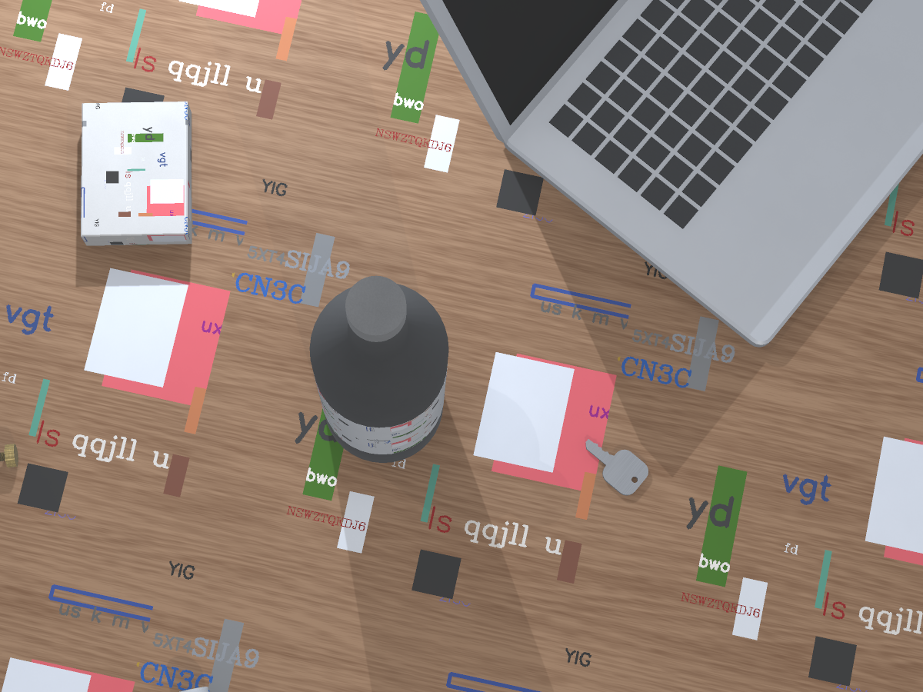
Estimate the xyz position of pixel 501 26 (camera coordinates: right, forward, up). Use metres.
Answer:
(0.024, 1.255, 0.196)

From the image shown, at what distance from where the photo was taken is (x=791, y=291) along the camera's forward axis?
131.0 cm

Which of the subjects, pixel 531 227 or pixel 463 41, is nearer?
pixel 463 41

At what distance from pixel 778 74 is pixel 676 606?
0.352 meters

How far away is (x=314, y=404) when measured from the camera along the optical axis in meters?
1.301

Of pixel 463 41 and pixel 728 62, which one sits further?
pixel 728 62

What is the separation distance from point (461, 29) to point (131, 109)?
0.750 ft

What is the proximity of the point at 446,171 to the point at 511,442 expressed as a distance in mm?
183

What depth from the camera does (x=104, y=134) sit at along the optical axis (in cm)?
130.3

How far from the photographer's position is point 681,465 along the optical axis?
129.9 centimetres

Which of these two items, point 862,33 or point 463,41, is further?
point 862,33

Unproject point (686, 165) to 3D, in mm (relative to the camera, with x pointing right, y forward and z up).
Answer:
(145, 1323, 116)

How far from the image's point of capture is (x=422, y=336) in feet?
3.567

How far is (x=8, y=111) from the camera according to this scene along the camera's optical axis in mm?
1332

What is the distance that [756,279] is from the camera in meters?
1.311

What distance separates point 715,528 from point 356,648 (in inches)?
9.36

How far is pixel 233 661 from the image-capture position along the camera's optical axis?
1269 millimetres

